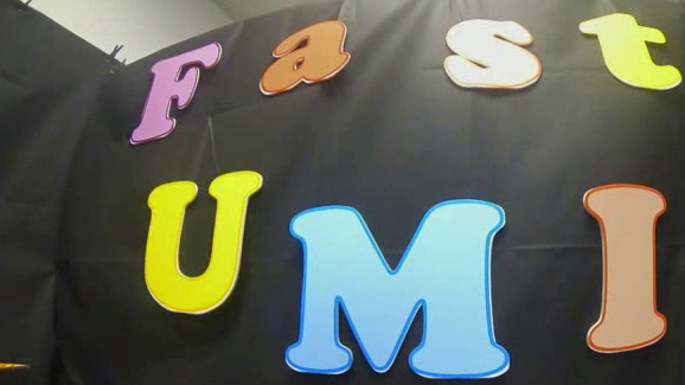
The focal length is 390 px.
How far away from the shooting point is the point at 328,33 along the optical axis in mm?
827

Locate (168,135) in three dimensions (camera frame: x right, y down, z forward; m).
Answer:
(-0.418, -0.170, 0.833)

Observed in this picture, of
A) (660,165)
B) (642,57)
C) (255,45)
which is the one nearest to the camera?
(660,165)

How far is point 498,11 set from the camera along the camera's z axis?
28.66 inches

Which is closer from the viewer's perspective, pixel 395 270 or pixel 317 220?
pixel 395 270

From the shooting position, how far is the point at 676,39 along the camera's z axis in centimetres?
53.8

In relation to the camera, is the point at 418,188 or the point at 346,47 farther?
the point at 346,47

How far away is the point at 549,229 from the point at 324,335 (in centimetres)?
39.7

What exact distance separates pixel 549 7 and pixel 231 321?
1000 mm

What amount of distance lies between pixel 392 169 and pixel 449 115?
5.98 inches

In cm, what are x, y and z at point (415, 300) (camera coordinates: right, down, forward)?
(10.4, 17.7, 52.3)

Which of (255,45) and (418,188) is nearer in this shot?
(418,188)

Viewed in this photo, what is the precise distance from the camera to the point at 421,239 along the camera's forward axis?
553 mm

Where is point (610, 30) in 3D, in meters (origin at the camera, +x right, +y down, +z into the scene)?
(0.529, -0.445, 0.604)

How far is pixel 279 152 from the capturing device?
717mm

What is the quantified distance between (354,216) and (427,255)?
13.7 centimetres

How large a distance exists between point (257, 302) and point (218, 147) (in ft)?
1.220

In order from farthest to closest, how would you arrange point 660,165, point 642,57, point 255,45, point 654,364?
point 255,45, point 642,57, point 660,165, point 654,364

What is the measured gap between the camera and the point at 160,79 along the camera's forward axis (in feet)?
3.021

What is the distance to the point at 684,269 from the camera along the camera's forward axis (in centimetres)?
40.9

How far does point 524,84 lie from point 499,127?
12.6 cm

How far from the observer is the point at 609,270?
450 millimetres

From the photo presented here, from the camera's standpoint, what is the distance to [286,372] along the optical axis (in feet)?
1.869
